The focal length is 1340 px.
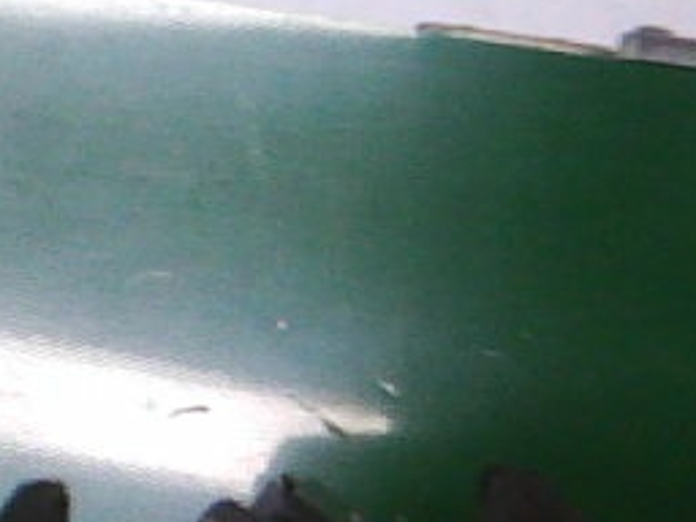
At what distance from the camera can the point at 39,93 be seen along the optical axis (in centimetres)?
22.1

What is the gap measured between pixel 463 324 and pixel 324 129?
3.9 cm

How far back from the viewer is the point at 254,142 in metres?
0.22

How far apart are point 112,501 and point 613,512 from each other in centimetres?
7.8

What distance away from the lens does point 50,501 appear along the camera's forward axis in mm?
107

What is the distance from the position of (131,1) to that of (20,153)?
0.104ft

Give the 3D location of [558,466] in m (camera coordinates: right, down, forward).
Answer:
(0.032, 0.032, 0.211)

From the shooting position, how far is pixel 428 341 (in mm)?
214

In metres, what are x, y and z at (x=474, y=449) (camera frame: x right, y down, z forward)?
(0.020, 0.029, 0.211)

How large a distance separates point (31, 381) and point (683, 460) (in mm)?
103

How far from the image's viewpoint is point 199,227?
0.22 meters

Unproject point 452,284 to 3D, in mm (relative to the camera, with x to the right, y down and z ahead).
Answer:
(17, 4, 215)

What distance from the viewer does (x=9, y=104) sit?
0.726 feet

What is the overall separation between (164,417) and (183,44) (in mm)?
62

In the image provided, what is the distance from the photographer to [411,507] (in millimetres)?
211

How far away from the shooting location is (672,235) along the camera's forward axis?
0.21 m

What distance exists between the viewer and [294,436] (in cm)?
21.3

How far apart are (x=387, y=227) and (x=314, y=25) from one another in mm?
36
